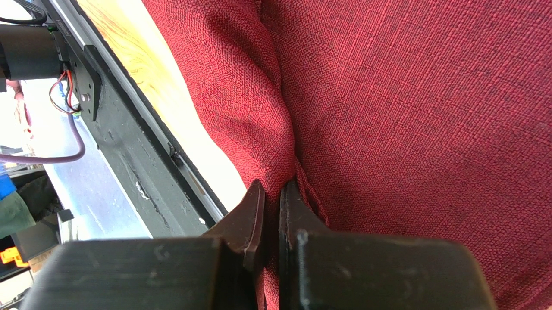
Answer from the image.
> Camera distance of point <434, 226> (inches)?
5 inches.
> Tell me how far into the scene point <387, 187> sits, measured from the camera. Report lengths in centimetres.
13 centimetres.
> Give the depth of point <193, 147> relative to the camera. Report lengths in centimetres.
23 centimetres.
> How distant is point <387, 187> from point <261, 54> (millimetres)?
86 millimetres.
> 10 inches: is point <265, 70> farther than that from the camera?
No.
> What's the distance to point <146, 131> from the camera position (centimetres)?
29 centimetres.
